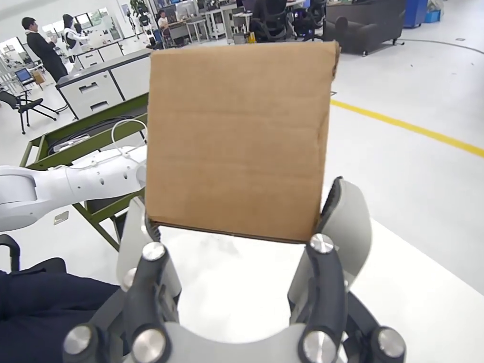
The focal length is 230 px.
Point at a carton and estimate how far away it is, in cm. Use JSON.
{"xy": [238, 139], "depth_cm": 9.1}
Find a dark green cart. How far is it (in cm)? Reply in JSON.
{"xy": [89, 139], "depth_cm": 90.5}
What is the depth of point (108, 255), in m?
1.388
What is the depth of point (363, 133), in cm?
171.1
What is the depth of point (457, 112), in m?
1.647
